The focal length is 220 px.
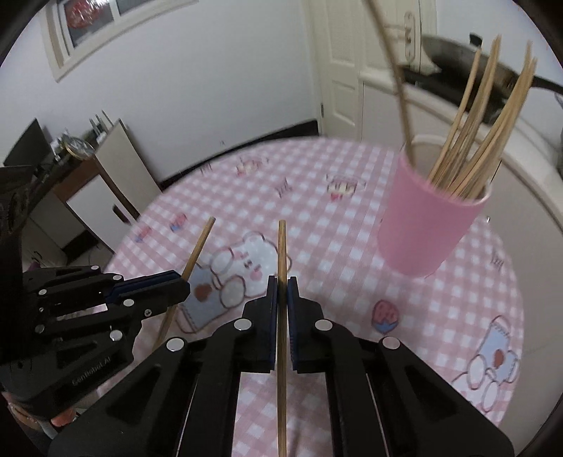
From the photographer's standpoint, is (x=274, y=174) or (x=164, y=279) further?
(x=274, y=174)

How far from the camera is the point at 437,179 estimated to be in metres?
0.15

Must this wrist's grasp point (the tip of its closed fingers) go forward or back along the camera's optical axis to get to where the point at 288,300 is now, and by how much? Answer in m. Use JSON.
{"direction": "back", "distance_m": 0.031}

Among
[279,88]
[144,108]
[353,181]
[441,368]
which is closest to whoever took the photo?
[441,368]

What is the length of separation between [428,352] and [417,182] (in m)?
0.14

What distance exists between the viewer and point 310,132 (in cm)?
168.8

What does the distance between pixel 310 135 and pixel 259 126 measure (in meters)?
0.46

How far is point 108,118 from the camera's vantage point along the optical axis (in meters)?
0.96

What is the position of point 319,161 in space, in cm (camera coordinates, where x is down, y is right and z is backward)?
(-10.1, 5.9, -31.0)

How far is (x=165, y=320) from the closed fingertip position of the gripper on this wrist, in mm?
88

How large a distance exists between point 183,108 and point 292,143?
1.24 metres

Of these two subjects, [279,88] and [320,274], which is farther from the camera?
[279,88]

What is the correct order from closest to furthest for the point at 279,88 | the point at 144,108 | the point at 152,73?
the point at 152,73, the point at 144,108, the point at 279,88

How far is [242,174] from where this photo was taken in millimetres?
319

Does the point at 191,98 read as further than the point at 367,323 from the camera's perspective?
Yes

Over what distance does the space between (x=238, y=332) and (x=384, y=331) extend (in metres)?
0.14

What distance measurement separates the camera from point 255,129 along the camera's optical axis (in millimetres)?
1520

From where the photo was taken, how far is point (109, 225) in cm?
84.8

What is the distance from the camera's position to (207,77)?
1090 mm

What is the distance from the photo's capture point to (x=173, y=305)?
0.416ft

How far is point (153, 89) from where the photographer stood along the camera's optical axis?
0.99 m

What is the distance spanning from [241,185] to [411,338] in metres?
0.28

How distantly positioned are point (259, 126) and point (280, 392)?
1667mm

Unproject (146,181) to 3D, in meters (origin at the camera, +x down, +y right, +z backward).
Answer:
(-0.310, -0.864, -1.190)

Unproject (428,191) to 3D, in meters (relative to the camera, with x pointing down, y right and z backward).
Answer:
(-0.024, 0.093, -0.112)

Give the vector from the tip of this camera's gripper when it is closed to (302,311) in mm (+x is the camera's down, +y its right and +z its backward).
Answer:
(-1, 8, 40)

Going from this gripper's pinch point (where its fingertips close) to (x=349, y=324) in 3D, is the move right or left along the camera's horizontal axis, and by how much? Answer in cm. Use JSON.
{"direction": "right", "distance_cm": 5.9}
